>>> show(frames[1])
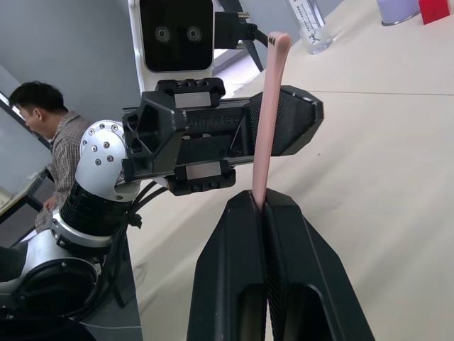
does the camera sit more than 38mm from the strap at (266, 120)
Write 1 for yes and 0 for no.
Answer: 1
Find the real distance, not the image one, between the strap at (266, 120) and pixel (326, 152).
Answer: They're about 260mm apart.
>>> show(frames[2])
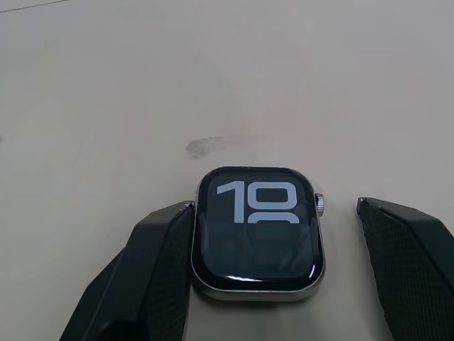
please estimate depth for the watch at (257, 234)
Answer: The camera is 93mm from the watch at (257, 234).
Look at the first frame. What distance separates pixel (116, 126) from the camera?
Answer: Roughly 230mm from the viewpoint.
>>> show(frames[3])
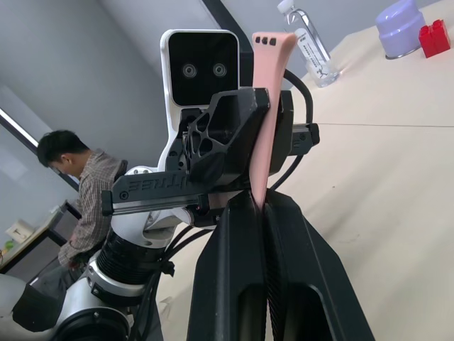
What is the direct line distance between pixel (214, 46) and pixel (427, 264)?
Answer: I'd say 218mm.
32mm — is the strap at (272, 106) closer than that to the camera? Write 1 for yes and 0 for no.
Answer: 0
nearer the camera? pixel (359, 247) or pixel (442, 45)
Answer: Pixel (359, 247) sits closer.
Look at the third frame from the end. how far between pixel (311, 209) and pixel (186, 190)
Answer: Roughly 156mm in a straight line.
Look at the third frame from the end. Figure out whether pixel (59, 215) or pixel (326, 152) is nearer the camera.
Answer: Looks like pixel (59, 215).
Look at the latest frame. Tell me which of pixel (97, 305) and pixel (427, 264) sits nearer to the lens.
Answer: Pixel (427, 264) is nearer.
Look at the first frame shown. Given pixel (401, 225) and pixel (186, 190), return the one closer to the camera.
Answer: I'd say pixel (186, 190).
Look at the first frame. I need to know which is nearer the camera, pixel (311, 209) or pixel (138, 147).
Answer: pixel (138, 147)
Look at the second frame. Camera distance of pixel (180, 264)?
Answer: About 87mm from the camera.
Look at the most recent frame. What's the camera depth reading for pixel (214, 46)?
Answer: Maybe 172mm.
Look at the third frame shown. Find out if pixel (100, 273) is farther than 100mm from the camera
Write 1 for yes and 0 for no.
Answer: 1
